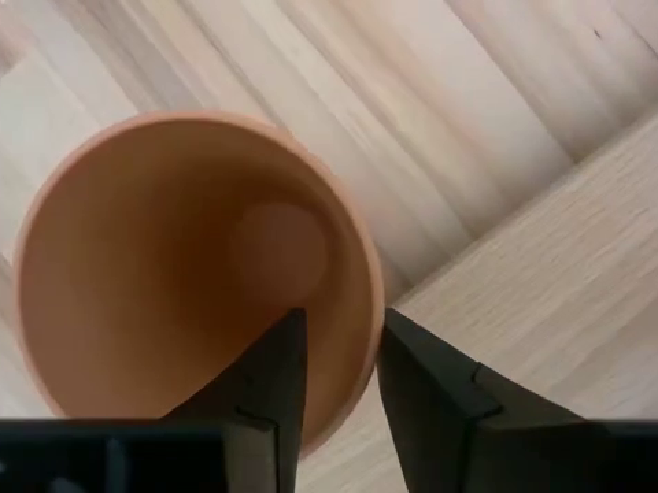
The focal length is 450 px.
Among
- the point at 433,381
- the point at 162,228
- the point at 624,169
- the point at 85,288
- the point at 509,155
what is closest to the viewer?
the point at 433,381

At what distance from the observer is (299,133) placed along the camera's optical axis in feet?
0.70

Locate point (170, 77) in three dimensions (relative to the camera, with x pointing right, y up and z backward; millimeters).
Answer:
(-78, 83, -215)

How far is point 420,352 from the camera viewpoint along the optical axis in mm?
81

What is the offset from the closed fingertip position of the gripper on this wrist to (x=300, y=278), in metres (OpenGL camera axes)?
(-0.017, 0.006, -0.081)

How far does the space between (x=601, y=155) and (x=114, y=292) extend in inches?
6.80

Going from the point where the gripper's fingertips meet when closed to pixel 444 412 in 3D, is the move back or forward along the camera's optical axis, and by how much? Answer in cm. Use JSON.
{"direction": "back", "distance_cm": 4.1}

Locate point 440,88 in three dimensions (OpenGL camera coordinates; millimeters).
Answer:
(52, 73, -209)

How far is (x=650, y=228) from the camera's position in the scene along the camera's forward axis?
166mm

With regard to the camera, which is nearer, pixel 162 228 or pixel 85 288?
pixel 85 288

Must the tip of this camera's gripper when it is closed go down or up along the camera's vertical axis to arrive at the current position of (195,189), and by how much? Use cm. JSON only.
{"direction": "up", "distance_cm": 3.8}

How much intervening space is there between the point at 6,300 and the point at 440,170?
23.6cm

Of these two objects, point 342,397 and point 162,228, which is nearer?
point 342,397

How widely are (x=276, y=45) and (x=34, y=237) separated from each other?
0.15m

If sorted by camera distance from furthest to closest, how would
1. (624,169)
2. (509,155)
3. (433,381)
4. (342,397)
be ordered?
(509,155) → (624,169) → (342,397) → (433,381)

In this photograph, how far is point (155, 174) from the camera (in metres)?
0.12

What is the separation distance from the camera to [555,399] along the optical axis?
0.564 ft

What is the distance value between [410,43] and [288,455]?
0.19 m

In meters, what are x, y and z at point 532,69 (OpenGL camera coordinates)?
(0.092, 0.081, -0.206)

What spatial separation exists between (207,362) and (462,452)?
0.10 m

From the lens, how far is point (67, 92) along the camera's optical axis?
21.8cm

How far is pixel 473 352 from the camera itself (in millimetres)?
172

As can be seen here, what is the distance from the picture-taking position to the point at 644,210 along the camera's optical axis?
0.544ft

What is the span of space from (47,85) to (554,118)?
24.8cm

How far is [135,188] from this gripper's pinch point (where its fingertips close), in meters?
0.07

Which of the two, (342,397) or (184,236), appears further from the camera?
(184,236)

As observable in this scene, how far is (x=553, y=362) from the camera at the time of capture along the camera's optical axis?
171 mm
